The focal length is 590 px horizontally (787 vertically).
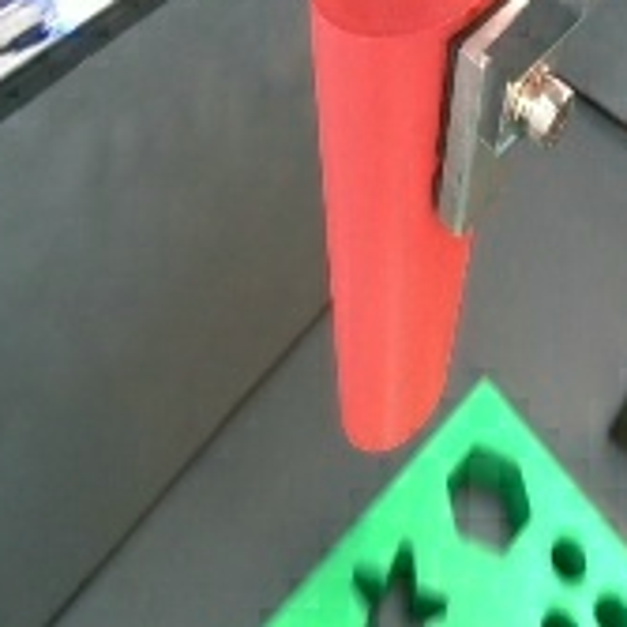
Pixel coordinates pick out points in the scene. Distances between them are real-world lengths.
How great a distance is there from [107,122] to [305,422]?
0.685 feet

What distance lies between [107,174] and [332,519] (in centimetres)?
23.0

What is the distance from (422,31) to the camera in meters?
0.116

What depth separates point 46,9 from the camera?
0.605m

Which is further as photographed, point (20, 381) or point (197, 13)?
point (197, 13)

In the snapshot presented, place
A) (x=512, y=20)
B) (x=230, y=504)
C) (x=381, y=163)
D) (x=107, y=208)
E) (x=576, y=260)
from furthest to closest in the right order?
(x=576, y=260), (x=230, y=504), (x=107, y=208), (x=381, y=163), (x=512, y=20)

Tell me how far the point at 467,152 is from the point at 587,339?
0.379 meters

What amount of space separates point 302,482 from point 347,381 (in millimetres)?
222

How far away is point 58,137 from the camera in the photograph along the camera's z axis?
1.244 ft

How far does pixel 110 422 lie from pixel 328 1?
33.5 cm

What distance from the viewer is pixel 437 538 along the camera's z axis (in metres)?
0.352

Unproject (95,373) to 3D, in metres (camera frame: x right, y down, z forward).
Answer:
(-0.141, 0.029, 0.401)

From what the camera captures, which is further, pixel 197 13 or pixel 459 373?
pixel 459 373

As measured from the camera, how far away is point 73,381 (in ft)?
1.297

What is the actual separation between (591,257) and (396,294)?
14.92 inches

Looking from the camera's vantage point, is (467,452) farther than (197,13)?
No

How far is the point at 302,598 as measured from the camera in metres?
0.346

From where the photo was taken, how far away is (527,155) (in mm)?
536

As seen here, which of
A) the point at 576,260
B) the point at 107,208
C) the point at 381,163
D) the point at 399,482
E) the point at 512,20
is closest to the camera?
the point at 512,20

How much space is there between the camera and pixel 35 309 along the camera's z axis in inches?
15.01

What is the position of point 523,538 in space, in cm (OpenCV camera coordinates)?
(12.5, 10.0, 34.7)

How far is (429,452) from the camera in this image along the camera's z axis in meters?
0.374

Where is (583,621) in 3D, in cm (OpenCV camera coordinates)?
(15.1, 12.9, 32.5)
